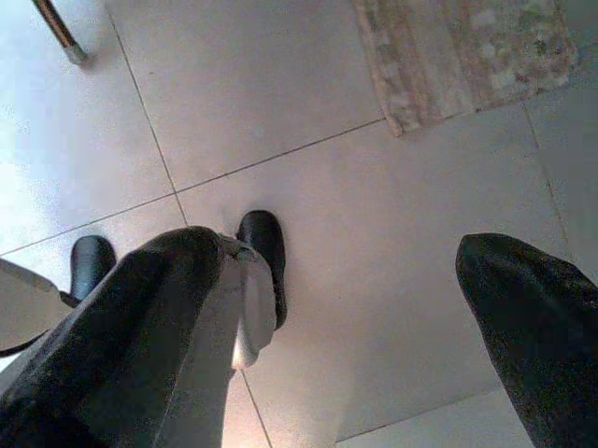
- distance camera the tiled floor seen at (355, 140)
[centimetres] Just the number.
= 60.0
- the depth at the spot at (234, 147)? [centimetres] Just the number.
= 59.5
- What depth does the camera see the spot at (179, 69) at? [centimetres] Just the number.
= 58.2
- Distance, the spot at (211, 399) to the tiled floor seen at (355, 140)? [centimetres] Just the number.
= 54.3
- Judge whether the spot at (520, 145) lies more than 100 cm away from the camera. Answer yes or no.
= No
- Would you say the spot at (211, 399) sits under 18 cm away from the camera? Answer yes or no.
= Yes
